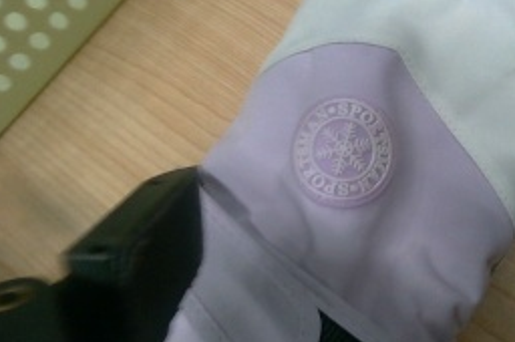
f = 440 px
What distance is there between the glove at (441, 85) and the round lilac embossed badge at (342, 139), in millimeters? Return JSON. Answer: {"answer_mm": 32}
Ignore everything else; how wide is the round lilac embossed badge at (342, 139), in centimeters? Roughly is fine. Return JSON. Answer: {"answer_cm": 3}
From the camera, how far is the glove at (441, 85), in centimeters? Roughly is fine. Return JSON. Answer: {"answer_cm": 12}
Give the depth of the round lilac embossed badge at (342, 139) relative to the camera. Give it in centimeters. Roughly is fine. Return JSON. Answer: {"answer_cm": 12}
